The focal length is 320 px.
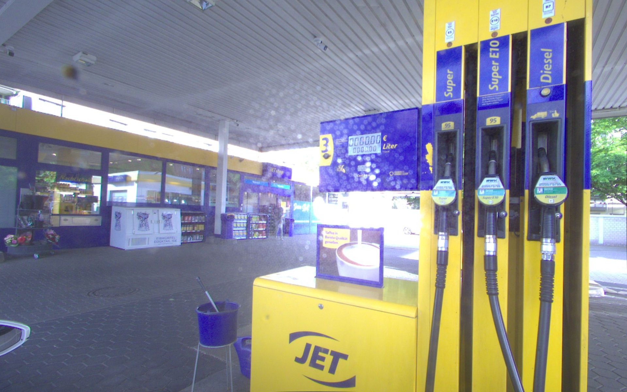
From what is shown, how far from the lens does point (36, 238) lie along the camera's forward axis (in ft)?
26.8

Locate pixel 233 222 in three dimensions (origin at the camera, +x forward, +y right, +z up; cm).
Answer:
(1241, -309, -76)

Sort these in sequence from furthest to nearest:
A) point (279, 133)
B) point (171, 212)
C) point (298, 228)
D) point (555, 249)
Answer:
point (298, 228) → point (279, 133) → point (171, 212) → point (555, 249)

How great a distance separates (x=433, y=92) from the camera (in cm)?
118

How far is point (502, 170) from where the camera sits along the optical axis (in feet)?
3.97

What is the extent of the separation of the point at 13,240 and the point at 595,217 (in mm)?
9702

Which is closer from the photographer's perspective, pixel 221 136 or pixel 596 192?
pixel 596 192

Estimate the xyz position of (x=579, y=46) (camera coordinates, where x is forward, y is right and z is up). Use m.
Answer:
(1.13, 0.94, 0.53)

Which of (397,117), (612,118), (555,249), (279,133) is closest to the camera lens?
(612,118)

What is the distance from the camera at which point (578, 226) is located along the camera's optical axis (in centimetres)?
112

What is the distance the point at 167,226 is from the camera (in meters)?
10.4

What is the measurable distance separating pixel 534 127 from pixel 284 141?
15.2 m

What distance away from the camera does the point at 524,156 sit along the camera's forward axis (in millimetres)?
1047

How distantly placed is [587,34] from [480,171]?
20.3 inches

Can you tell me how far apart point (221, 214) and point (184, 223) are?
1.36 metres

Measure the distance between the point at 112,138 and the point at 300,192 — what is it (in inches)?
705

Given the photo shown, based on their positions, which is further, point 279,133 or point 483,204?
point 279,133

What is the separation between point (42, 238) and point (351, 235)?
1577 cm

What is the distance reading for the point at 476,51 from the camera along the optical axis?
3.62ft

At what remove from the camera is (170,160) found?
37.8 feet

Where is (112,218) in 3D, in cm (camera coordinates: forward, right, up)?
(986, -621, -49)

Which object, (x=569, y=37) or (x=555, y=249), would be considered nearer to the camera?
(x=569, y=37)

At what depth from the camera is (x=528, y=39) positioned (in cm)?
104
